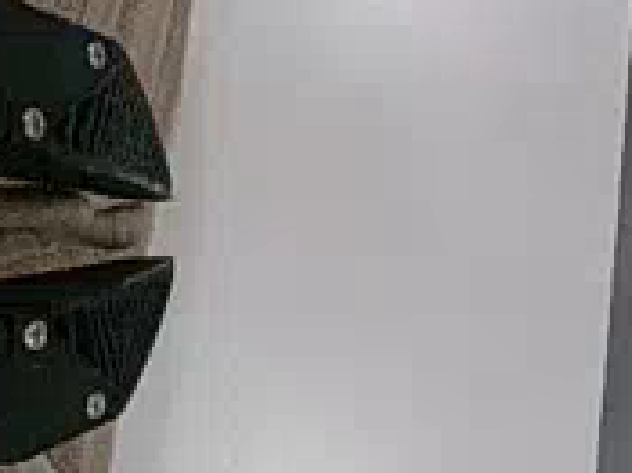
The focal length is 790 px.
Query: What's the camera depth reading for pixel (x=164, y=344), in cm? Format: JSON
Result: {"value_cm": 25.7}
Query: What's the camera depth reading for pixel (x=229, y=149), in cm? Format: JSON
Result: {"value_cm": 26.9}
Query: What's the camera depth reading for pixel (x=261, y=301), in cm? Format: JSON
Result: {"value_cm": 27.4}
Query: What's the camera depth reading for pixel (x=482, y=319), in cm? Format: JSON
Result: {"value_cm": 32.7}
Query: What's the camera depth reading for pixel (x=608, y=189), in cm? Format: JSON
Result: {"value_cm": 37.3}
